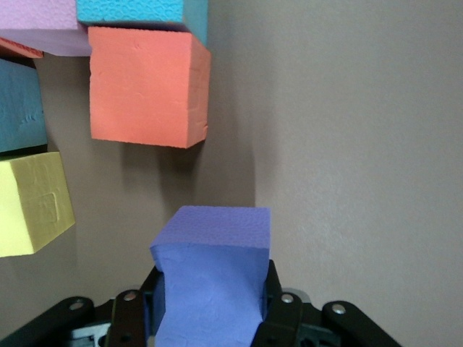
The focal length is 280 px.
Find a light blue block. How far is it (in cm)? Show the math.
Location: (22, 110)
Edges: (23, 66), (23, 147)
Size in the image = 147 − 66 = 81 px
Physical size ≈ 5.9 cm
Depth = focal length × physical size / size in the image = 280 × 5.9 / 81 = 20.4 cm
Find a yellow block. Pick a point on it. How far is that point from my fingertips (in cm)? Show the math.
Where the fingertips would meet: pixel (216, 282), depth ≈ 16.4 cm
Yellow block: pixel (36, 207), depth ≈ 19.1 cm
Forward = object depth − fingertip depth = 19.1 − 16.4 = 2.7 cm
Right of the fingertips ≈ -12.5 cm
Down from the fingertips ≈ -4.1 cm
Straight-line distance = √(forward² + right² + down²) = √(2.7² + (-12.5)² + (-4.1)²) = 13.4 cm
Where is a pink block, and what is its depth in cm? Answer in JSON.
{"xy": [44, 25], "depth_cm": 14.9}
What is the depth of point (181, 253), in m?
0.13
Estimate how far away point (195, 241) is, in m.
0.13
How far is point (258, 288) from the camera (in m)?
0.13
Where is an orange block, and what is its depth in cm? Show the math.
Location: (150, 77)
Edges: (144, 143), (150, 30)
Size in the image = √((150 − 144)² + (143 − 30)²) = 113 px
Physical size ≈ 6.0 cm
Depth = focal length × physical size / size in the image = 280 × 6.0 / 113 = 14.9 cm
